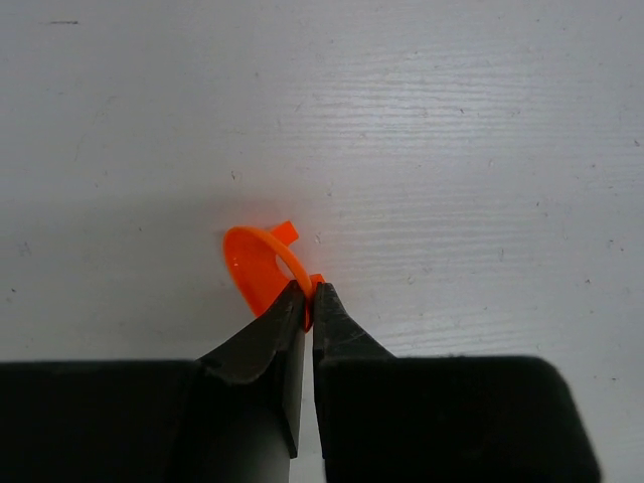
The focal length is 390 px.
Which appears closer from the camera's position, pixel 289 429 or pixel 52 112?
pixel 289 429

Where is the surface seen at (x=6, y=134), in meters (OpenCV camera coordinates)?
(-0.120, -0.043, 0.147)

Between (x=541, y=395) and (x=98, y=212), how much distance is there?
165 mm

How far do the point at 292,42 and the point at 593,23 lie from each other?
0.122m

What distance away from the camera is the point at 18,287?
0.514ft

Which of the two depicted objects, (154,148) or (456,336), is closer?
(154,148)

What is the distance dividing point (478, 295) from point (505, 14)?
11.6 cm

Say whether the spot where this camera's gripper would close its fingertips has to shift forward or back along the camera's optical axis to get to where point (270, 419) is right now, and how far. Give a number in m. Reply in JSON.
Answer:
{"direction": "back", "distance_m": 0.083}

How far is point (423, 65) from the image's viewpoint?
15.6cm

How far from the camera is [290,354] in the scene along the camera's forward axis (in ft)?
0.315

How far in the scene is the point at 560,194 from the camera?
0.170 metres

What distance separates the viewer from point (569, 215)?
0.172 metres

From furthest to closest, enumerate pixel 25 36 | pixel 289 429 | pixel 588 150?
1. pixel 588 150
2. pixel 25 36
3. pixel 289 429

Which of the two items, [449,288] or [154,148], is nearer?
[154,148]

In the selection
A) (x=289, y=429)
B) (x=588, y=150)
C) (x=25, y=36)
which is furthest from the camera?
(x=588, y=150)

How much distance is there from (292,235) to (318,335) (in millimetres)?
74

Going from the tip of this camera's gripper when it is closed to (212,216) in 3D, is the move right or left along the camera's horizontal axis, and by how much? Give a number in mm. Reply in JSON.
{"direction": "left", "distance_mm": 39}

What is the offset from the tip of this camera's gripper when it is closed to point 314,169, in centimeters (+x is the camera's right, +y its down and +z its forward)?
(0.2, -4.7, 0.9)

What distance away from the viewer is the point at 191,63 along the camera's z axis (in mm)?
148

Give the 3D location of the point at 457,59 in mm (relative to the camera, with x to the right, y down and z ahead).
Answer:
(53, -75, 156)

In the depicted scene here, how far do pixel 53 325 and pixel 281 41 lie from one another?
0.146 meters

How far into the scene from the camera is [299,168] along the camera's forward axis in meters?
0.158

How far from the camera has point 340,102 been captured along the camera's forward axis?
155 mm

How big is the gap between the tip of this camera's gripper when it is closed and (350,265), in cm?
2.6

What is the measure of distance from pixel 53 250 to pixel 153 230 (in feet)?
0.131

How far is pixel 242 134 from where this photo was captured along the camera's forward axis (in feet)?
0.506

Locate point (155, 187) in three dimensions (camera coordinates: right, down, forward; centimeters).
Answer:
(-6.7, -2.3, 15.5)
